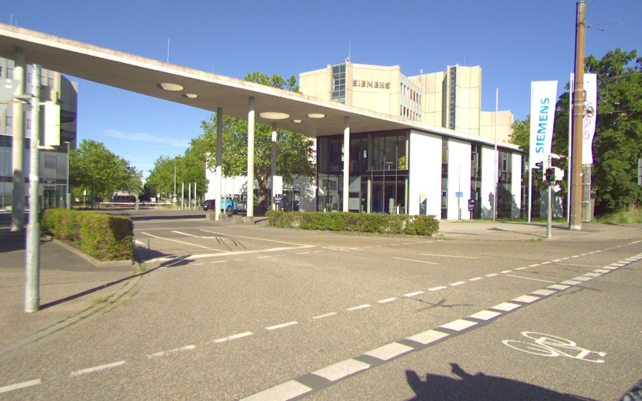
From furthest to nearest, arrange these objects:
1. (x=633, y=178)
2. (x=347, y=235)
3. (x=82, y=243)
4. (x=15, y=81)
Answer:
(x=633, y=178) > (x=347, y=235) > (x=82, y=243) > (x=15, y=81)

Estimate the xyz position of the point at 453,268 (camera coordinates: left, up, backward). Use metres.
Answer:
(-2.93, -1.45, -9.31)

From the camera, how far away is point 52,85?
5.74 metres

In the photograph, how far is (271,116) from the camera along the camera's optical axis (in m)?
32.5

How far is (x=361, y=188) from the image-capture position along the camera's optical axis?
1847 inches

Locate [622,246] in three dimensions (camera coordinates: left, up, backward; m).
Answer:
(-9.88, -1.44, -14.13)

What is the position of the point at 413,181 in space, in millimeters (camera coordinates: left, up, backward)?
(-7883, 1577, -35861)

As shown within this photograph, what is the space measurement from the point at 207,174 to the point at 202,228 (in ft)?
147

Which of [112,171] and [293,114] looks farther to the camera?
[112,171]

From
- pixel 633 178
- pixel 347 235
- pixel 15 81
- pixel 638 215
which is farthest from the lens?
pixel 633 178

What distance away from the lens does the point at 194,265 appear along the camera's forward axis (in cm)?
963

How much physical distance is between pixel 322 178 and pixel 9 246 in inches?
1242

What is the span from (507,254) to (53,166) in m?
50.2

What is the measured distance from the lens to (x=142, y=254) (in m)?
11.5

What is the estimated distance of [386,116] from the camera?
32443mm

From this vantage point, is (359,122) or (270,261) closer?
(270,261)

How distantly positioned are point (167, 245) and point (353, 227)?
30.6 feet

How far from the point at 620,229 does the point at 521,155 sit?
105 feet

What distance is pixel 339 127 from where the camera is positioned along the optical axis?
122 ft

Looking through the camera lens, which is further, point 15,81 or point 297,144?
point 297,144

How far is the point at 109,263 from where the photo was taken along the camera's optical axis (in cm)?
926

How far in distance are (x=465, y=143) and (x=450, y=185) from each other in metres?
4.79

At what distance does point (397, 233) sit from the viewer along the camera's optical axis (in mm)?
18404
